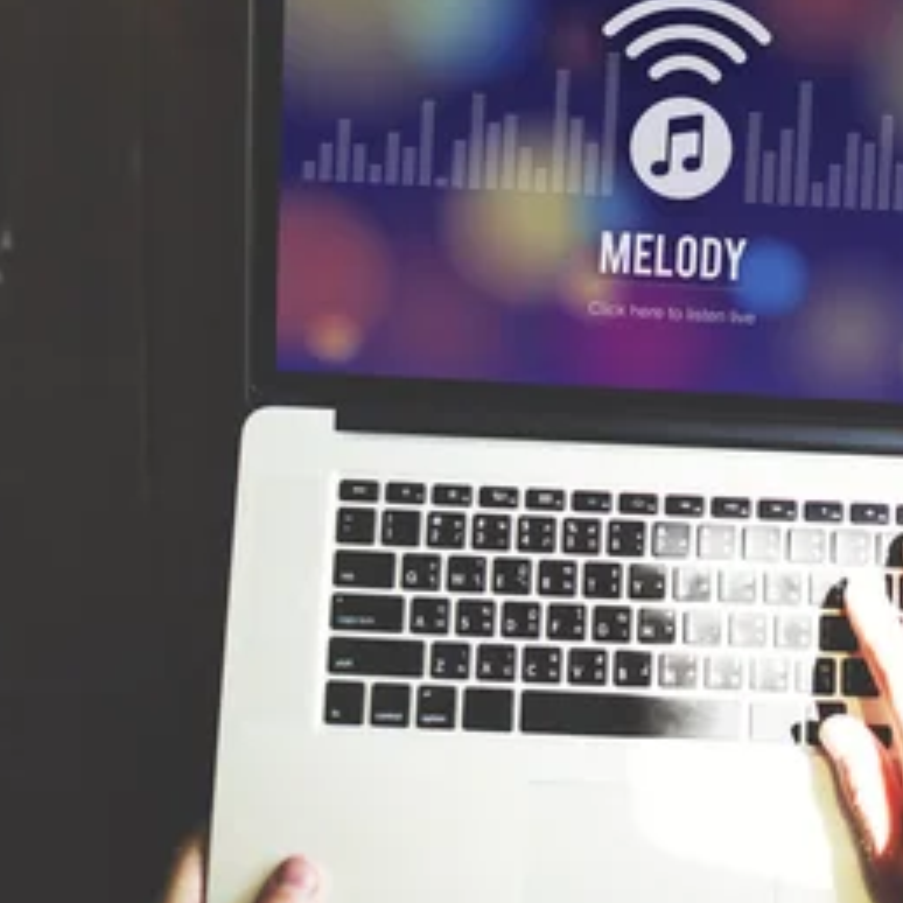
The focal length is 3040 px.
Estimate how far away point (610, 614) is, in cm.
124.6
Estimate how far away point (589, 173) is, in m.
1.24
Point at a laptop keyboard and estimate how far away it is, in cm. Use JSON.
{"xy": [610, 610], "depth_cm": 124.6}
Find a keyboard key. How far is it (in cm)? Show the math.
Location: (628, 715)
Opposite edges: (523, 712), (740, 719)
Apparent size = √((740 − 523)² + (719 − 712)²) = 217 px
True size ≈ 8.9 cm
Distance from the camera = focal length × true size / apparent size = 3040 × 8.9 / 217 = 124.7 cm
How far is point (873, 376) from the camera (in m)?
1.26
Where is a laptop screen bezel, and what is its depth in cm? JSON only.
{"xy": [631, 400], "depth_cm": 125.6}
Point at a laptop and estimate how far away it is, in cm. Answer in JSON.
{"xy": [631, 397], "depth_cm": 125.6}
